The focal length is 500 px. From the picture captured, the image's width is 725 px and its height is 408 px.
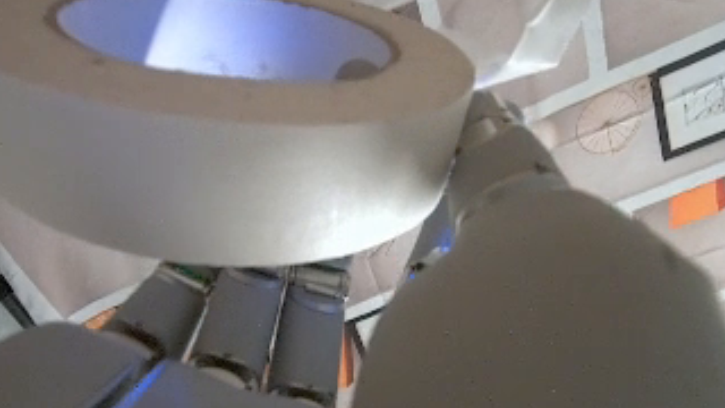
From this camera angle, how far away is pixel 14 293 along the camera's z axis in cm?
59.4

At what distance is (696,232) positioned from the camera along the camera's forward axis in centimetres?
63.5

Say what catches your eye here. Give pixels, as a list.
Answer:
- tape roll (193, 107)

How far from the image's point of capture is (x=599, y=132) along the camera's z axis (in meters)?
0.588

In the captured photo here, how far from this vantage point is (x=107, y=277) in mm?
605

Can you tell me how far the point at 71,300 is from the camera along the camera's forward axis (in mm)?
607
